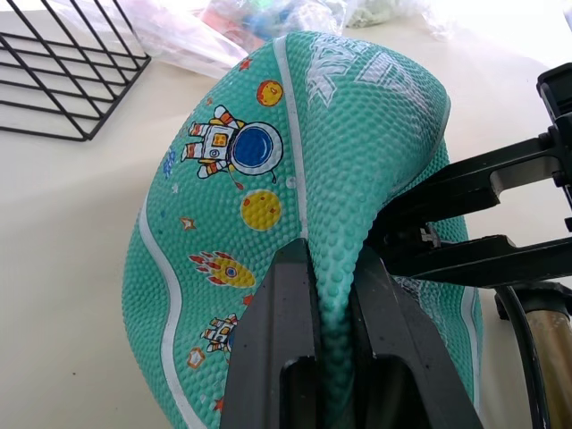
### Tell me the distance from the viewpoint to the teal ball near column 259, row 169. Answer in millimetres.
115

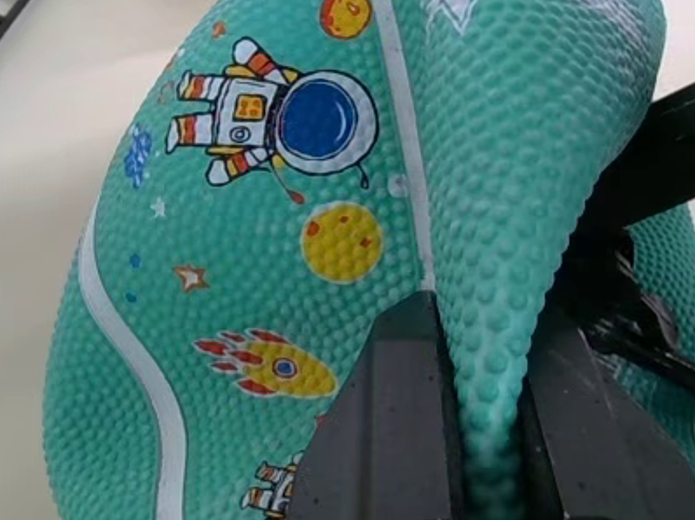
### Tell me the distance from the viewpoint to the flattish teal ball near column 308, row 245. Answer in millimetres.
115

